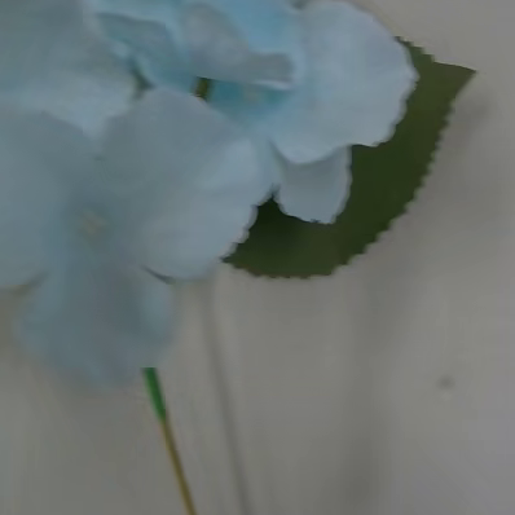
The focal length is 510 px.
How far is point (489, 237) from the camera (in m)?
0.18
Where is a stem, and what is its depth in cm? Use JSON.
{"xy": [154, 386], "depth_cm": 19.8}
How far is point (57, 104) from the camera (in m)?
0.10
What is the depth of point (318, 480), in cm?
19.1
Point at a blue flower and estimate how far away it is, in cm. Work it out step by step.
Location: (96, 246)
Opposite edges: (131, 108), (131, 375)
Size in the image = 375 − 108 = 267 px
True size ≈ 5.6 cm
Depth = focal length × true size / size in the image = 510 × 5.6 / 267 = 10.7 cm
